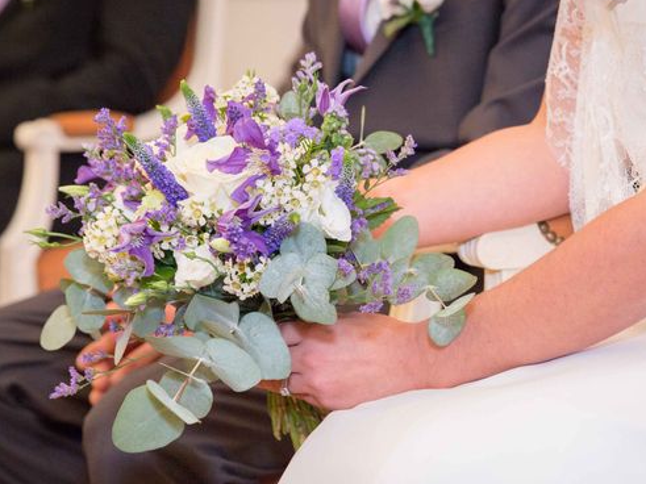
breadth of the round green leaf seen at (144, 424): 50 millimeters
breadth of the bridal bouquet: 305 millimeters
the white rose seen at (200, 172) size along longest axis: 67 millimeters
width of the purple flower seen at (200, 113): 18 millimeters
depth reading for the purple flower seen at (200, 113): 1159 millimeters
